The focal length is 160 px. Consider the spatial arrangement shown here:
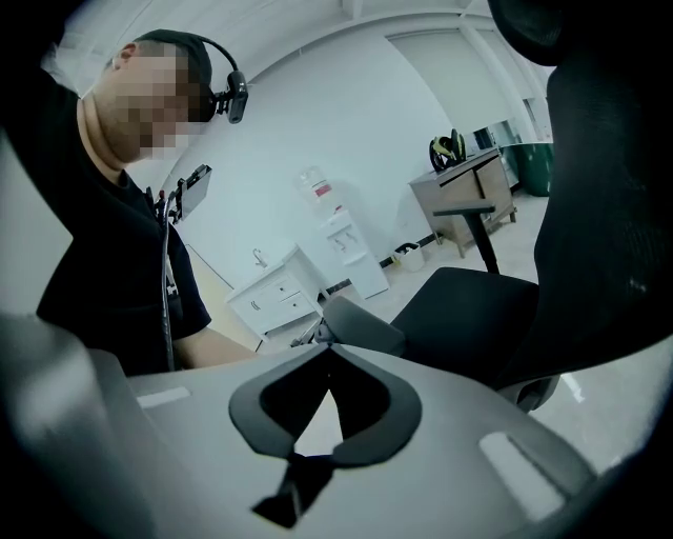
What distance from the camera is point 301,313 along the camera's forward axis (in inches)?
67.99

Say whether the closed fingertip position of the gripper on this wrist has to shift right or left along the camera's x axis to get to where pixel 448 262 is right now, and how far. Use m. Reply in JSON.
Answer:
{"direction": "right", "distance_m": 1.083}

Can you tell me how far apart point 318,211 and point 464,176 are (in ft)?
4.114

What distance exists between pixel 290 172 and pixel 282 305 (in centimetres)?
147.0

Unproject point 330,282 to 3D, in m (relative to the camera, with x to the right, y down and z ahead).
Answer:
(-0.032, 0.233, 2.061)

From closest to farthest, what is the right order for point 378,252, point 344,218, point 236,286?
1. point 344,218
2. point 378,252
3. point 236,286

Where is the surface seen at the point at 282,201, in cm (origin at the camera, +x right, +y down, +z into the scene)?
(-57.4, -71.5, 168.5)

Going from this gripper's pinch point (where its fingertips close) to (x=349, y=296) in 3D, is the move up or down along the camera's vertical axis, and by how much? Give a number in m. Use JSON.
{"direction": "down", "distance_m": 0.317}

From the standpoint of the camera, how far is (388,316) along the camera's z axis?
123.7 centimetres

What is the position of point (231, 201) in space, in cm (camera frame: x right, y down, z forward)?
(-125.5, -78.4, 170.3)

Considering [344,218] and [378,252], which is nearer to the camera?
[344,218]

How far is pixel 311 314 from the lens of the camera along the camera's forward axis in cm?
189.1

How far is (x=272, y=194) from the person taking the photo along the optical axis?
165.5 centimetres

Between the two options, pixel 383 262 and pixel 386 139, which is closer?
pixel 386 139

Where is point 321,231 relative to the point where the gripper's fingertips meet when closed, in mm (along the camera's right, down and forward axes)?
(-97, -349, 1264)

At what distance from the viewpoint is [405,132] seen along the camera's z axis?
4.231 ft

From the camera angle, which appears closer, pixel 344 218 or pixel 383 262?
pixel 344 218

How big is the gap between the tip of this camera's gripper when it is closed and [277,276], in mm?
1541

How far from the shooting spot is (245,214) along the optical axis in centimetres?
176.3

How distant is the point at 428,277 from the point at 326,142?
1.668 metres

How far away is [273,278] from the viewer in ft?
5.097

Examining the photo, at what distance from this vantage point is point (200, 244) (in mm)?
1972

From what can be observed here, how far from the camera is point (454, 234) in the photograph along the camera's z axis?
1147 millimetres

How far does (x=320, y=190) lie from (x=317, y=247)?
76.3 centimetres

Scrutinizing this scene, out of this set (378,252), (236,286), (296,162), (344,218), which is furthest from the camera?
(236,286)

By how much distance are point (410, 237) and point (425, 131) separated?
1.211m

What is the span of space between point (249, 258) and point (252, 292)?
1.894ft
